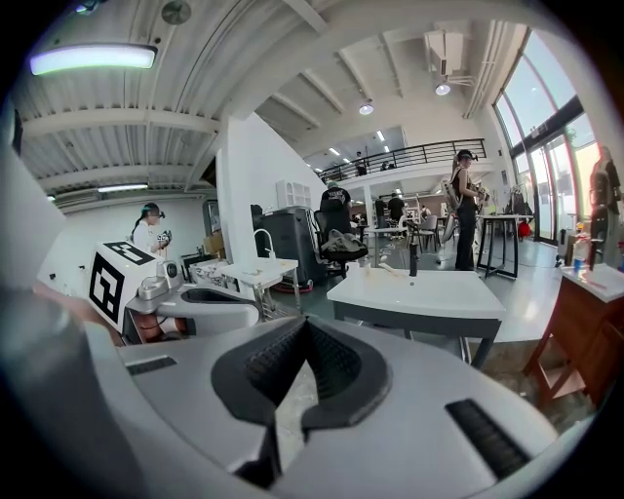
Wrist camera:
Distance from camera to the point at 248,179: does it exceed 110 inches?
no
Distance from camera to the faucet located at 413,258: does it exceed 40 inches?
no
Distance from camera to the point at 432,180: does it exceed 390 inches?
no
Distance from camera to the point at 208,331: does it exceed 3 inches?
yes
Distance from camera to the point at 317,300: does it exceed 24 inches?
yes
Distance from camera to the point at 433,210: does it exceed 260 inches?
no
